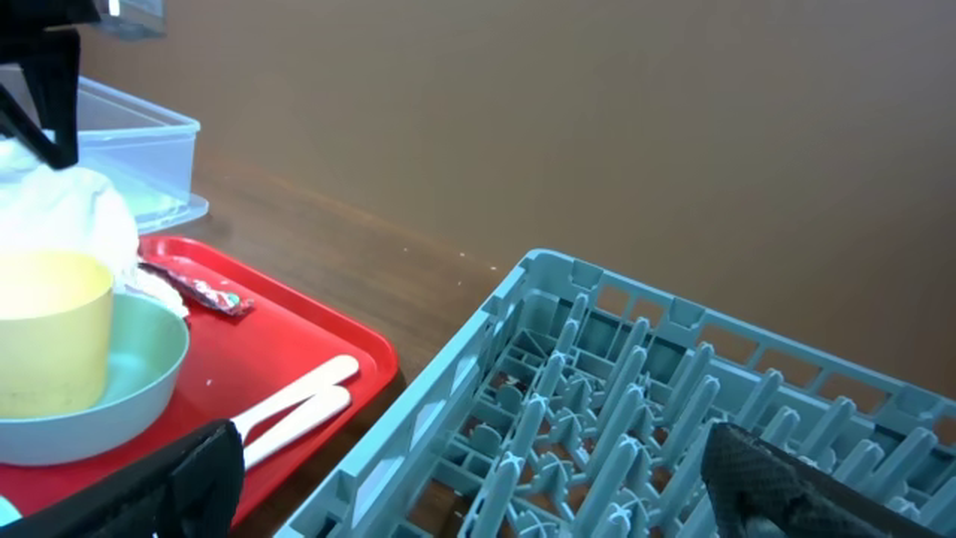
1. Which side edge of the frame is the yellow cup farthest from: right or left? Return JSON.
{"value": "right"}
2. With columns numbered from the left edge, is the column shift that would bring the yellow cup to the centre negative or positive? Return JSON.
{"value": "positive"}
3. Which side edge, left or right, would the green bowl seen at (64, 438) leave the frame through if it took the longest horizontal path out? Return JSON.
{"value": "right"}
